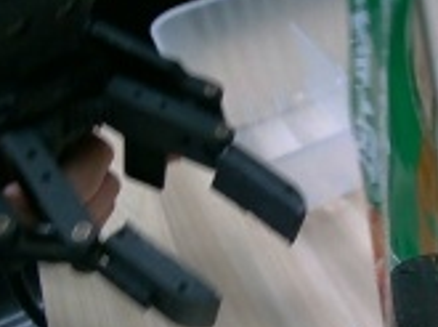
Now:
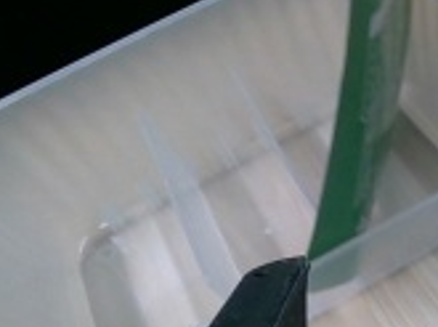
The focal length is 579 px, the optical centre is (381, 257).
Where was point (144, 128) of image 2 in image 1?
[290, 41]
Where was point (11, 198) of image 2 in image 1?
hidden
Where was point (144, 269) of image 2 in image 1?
[276, 145]
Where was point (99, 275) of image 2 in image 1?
hidden
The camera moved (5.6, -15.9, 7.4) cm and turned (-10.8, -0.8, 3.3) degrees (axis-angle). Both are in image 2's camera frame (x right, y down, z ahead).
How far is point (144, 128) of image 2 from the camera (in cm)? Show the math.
In image 1: (290, 41)
Lens distortion: small
Corrected for the turn = (290, 41) rotated by (10.8, 0.8, -3.3) degrees = (273, -87)
Parallax in y = -87 - 128 = -215 px
Pixels from centre = -87 - 257 = -344 px
Depth = (focal length * move down - pixels from centre * move ahead) / parallax = (579 * (-15.9) - (-344) * 7.4) / (-215) = (-9206.1 - (-2545.6)) / (-215) = -6660.5 / (-215) = 31.0 cm
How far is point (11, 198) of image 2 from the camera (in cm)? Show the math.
In image 1: hidden, so can't triangulate
Depth: about 28.8 cm
